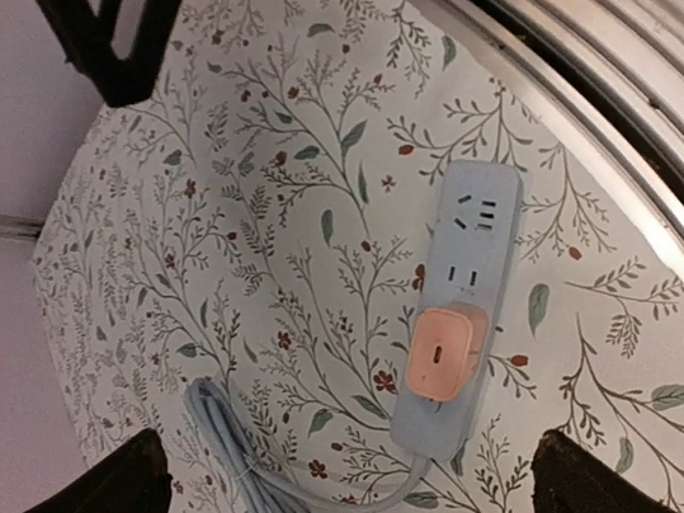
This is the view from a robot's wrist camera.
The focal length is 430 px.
Prompt: Distance from the jaw tips to the pink plug at column 449, row 334 along the approach axis, in centimetres? Answer in a sentence.
Response: I'd say 9.2 centimeters.

Prompt: Sideways move to line up with the pink plug at column 449, row 334, please. Give it in centimetres. Answer in a sentence.
Response: That's 4.5 centimeters to the right.

